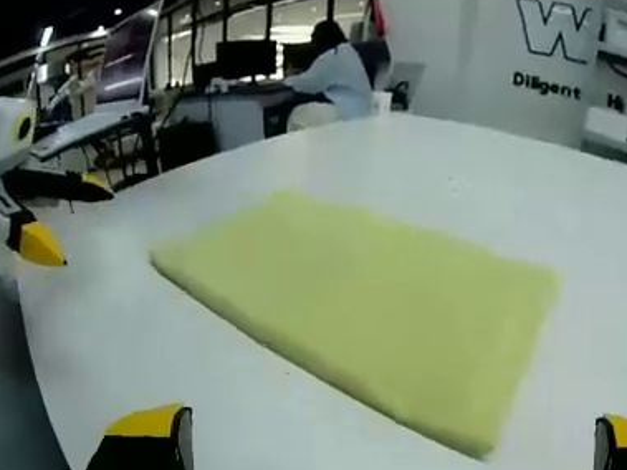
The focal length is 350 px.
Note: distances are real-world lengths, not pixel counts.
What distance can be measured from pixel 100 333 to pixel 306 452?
8.38 inches

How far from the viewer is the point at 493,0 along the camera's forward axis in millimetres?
1953

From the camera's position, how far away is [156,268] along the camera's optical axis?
35.0cm

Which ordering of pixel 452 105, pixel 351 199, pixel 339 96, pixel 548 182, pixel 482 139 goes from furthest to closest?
1. pixel 452 105
2. pixel 339 96
3. pixel 482 139
4. pixel 548 182
5. pixel 351 199

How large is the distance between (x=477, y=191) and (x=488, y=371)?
0.359 meters

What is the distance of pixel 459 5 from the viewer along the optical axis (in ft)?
6.447

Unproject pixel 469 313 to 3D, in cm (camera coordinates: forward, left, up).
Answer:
(25.2, -12.1, -6.2)

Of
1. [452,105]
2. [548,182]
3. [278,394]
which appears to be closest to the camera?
[278,394]

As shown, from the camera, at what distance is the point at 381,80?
2511 millimetres

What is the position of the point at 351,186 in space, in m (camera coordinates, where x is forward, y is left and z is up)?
(0.514, -0.055, 0.072)

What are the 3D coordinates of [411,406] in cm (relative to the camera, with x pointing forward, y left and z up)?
(18.7, -5.5, -10.3)

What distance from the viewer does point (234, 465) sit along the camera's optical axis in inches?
6.37

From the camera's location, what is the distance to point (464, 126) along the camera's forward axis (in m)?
0.980

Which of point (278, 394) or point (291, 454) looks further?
point (278, 394)

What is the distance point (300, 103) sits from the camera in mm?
2276

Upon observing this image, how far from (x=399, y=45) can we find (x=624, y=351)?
2725 millimetres

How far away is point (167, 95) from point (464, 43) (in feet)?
13.776

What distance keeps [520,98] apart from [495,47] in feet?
1.468

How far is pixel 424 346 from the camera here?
22.9cm

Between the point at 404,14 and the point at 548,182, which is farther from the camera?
the point at 404,14

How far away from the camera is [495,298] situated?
10.35 inches

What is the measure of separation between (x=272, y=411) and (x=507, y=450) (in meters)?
0.142

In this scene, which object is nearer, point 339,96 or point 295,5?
point 339,96
